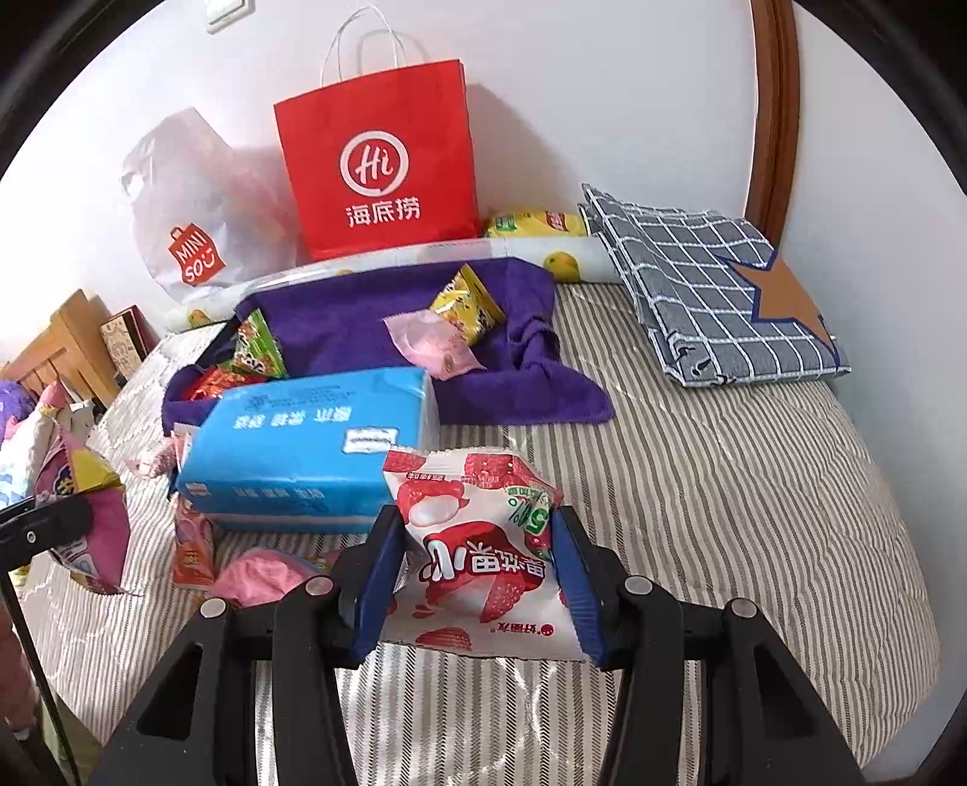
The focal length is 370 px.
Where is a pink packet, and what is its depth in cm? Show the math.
Location: (431, 342)
Endpoints: (409, 360), (457, 328)
Size in pixels = √((457 − 409)² + (360 − 328)²) = 58 px
True size ≈ 3.9 cm
Distance from the camera = focal length × true size / size in pixels = 370 × 3.9 / 58 = 24.9 cm
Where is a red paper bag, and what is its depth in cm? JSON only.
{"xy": [378, 151], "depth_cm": 33.1}
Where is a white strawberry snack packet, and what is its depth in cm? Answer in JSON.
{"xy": [478, 591], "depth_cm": 9.5}
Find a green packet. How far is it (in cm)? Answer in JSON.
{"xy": [257, 347], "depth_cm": 28.7}
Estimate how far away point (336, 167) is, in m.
0.34
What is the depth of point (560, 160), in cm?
42.4
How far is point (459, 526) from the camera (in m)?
0.10
